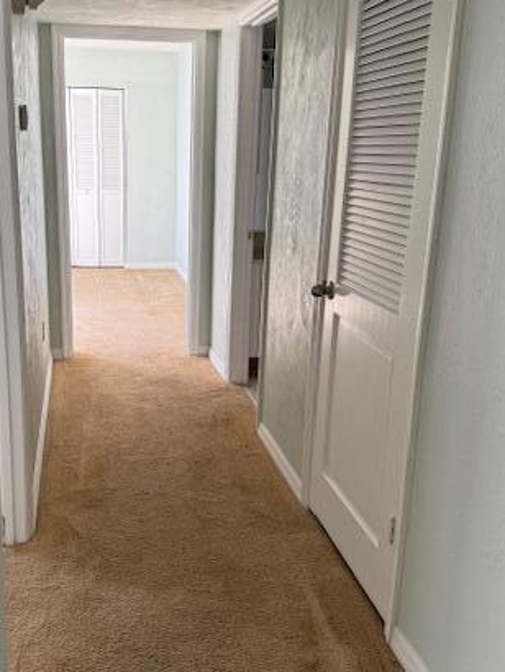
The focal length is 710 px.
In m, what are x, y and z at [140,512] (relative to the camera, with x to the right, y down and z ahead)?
(-0.44, 0.70, 2.78)

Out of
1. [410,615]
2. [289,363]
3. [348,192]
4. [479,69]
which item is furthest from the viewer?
[289,363]

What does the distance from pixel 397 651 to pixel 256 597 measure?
0.47 meters

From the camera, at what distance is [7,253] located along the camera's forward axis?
2277 mm

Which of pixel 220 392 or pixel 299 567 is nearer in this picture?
pixel 299 567

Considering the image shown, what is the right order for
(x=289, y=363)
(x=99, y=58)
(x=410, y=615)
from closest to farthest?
(x=410, y=615) → (x=289, y=363) → (x=99, y=58)

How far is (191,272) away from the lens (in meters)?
4.73

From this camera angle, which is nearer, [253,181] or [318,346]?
[318,346]

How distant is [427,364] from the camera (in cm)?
190

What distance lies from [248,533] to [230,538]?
79 millimetres

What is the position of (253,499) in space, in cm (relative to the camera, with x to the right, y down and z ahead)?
(0, 67, 294)

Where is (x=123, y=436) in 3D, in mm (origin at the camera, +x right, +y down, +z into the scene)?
(-635, 497, 3455)

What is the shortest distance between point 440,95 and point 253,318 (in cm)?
258

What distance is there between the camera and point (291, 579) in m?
2.41

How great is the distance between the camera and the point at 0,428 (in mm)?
2371

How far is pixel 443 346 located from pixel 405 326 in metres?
0.20

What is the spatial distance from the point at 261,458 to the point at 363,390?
1.11 meters

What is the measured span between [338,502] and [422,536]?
0.64 metres

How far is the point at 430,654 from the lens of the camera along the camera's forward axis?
191 centimetres

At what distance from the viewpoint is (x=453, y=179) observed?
1761mm

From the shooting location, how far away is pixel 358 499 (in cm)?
239

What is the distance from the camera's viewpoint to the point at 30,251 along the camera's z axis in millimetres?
3001
